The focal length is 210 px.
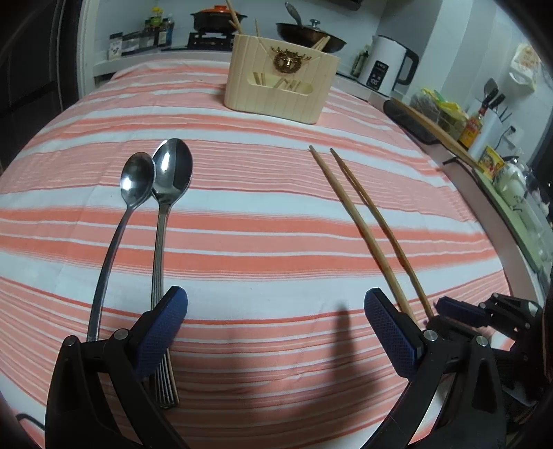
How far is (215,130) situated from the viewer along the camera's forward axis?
233mm

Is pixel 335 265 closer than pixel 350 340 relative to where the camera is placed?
No

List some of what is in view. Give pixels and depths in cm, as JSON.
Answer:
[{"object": "holder", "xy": [282, 86], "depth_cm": 26.4}, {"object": "wooden board", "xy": [438, 134], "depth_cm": 35.8}, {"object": "chopsticks", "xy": [366, 227], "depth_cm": 17.9}]

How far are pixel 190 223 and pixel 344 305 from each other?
0.120 metres

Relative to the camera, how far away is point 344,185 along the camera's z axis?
218mm

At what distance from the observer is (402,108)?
1.549 ft

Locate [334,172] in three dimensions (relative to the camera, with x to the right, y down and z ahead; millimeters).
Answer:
(68, -63, 229)

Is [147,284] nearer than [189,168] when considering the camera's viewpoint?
Yes

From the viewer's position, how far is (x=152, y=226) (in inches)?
5.29

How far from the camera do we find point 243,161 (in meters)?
0.204

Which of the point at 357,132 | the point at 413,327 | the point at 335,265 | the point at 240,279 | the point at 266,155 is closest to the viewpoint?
the point at 413,327

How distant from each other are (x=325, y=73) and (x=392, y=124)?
357 mm

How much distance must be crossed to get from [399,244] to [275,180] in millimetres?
135

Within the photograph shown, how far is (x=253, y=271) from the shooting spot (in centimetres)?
13.2

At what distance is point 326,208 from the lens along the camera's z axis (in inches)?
7.33

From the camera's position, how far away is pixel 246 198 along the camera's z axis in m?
0.172

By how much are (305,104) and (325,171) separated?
14.3 cm

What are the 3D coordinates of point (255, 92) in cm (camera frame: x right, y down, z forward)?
(-2.8, -20.1, 27.0)
